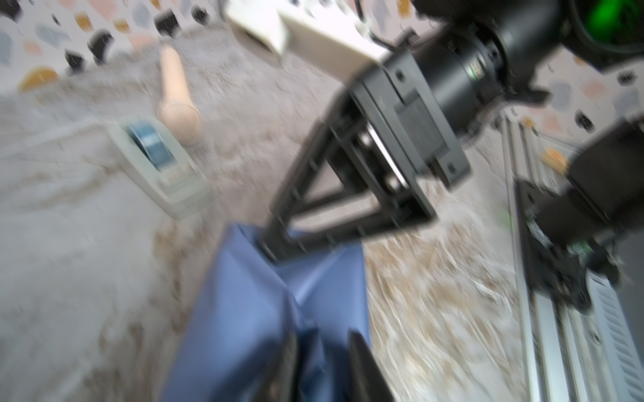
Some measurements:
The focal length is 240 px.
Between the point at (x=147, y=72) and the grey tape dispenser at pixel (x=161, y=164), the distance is 0.268 m.
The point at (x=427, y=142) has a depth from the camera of 0.105 m.
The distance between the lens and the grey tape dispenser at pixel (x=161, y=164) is 0.261 m.
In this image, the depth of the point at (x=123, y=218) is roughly 0.256 m.
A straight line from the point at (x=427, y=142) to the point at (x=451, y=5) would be 0.082 m long.
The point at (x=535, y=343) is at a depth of 0.247 m.
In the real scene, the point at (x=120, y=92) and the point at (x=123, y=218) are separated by 0.238 m, point to point.
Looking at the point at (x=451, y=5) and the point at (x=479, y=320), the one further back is the point at (x=479, y=320).
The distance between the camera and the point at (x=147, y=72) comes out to 0.425 m.
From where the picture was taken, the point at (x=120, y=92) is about 0.382 m away.
